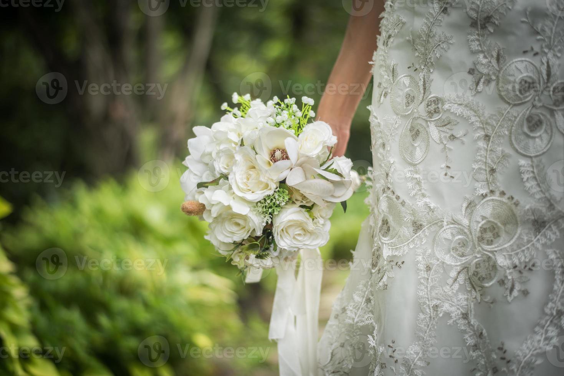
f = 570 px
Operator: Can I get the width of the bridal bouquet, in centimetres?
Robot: 23.0 cm
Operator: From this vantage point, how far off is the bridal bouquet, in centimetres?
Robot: 75.8 cm
